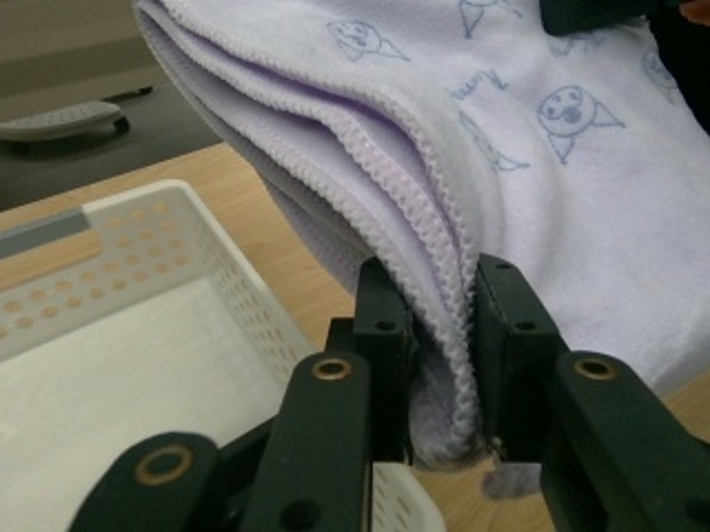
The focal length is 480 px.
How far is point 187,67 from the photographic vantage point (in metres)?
0.13

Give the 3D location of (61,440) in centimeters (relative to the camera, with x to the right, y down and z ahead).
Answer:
(-16.9, 10.1, 28.7)

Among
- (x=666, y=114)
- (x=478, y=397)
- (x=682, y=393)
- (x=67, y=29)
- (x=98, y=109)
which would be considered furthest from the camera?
(x=98, y=109)

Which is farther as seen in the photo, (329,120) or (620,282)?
(620,282)

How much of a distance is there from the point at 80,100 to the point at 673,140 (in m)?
1.45

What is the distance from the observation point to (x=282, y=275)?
0.38 m

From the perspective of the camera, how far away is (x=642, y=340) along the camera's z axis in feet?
0.39

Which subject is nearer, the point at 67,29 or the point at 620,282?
the point at 620,282

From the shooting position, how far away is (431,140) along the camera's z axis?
3.80 inches

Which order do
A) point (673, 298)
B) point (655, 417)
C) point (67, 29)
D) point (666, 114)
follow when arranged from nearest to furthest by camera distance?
1. point (655, 417)
2. point (673, 298)
3. point (666, 114)
4. point (67, 29)

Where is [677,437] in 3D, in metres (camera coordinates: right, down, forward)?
(0.038, 0.020, 0.054)

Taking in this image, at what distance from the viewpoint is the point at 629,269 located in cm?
13.1

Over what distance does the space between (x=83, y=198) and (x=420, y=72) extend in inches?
16.70

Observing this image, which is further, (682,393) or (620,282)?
(682,393)

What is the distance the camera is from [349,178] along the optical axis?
95 mm

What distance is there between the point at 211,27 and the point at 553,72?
0.390 ft

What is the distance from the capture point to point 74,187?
1.54m

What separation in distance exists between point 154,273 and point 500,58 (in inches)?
11.25

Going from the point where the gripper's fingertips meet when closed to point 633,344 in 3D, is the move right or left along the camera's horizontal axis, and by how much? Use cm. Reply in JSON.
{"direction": "right", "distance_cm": 5.3}

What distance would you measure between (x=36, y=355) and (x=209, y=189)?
0.21 meters

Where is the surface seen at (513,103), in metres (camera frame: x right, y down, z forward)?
(0.053, -0.055, 0.158)

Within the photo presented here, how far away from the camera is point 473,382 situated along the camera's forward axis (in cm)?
8.8

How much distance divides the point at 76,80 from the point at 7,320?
1.18 meters

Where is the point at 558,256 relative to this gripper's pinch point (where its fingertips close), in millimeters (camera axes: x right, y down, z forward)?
(35, -9, 10)

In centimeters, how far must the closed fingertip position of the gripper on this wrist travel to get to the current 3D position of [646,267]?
6.9

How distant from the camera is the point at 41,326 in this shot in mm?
333

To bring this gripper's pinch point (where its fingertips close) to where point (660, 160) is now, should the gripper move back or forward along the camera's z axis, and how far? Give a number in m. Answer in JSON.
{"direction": "forward", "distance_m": 0.047}
